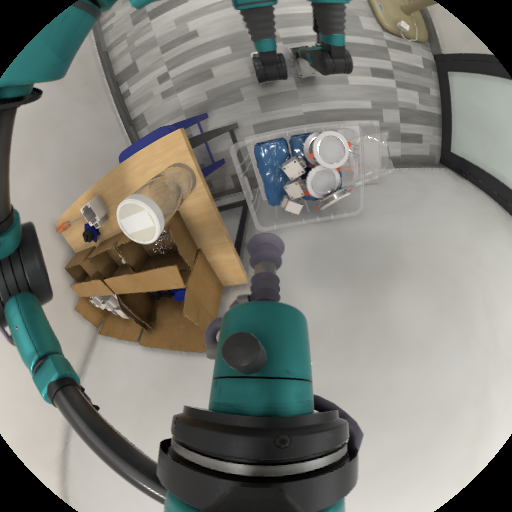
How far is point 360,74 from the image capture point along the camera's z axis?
1.772 feet

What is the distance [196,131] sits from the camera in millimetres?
844

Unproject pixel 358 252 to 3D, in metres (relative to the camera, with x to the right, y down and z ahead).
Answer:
(0.288, -0.010, 0.475)

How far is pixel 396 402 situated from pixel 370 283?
281 mm

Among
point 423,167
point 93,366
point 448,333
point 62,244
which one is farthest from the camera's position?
point 423,167

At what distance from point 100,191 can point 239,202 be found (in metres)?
0.577

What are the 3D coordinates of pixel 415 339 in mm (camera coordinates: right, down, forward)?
(325, 170, 258)

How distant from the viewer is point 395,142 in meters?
0.766

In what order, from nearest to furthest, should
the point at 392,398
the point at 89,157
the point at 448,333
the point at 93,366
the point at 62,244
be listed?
the point at 392,398, the point at 448,333, the point at 93,366, the point at 62,244, the point at 89,157

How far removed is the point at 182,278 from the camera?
1.189ft

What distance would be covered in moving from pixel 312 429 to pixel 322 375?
33.0cm

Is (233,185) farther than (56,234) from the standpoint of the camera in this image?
Yes

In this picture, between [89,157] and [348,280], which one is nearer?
[348,280]

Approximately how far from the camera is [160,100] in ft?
2.277

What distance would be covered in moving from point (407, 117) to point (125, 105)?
5.530 ft

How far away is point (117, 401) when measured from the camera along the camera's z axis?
300 mm

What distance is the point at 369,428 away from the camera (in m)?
0.178

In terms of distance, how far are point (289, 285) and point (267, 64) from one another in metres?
0.627

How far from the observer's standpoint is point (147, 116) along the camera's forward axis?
2.461 feet

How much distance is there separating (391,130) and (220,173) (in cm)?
107.7

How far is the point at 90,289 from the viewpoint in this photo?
0.405 m

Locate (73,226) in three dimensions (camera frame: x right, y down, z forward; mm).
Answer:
(-574, -93, 387)

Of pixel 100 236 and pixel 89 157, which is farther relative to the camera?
pixel 89 157
